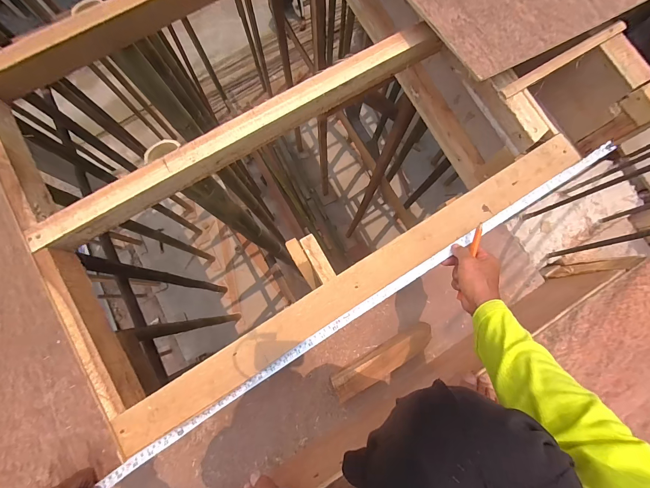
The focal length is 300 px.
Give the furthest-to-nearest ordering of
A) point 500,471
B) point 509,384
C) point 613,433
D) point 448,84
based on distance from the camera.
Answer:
point 448,84
point 509,384
point 613,433
point 500,471

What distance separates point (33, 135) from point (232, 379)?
260.4cm

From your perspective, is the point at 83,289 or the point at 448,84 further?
the point at 448,84

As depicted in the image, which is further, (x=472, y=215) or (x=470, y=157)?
(x=470, y=157)

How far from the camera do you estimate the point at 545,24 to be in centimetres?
58.7

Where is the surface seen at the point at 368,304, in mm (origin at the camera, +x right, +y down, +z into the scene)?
(77, 105, 523)

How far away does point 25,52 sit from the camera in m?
0.66

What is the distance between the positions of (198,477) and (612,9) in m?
1.30

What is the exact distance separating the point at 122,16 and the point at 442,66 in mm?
786

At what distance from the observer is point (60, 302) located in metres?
0.53

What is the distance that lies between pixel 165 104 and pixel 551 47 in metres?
1.00

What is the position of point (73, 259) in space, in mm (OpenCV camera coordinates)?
(-501, 31, 595)

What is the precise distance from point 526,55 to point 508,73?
6.2 cm

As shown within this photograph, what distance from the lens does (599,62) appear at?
66.7 cm

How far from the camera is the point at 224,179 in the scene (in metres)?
1.68

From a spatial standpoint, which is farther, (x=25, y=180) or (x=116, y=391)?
(x=25, y=180)

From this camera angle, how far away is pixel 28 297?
520 millimetres

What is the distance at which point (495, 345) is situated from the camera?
1.295 ft

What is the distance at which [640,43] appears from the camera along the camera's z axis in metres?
1.34

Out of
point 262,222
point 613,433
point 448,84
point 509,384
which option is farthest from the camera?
point 262,222

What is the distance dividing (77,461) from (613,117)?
1.27 m

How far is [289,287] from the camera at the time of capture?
6.668ft

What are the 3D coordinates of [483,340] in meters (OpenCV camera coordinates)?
(0.223, 0.135, 0.419)
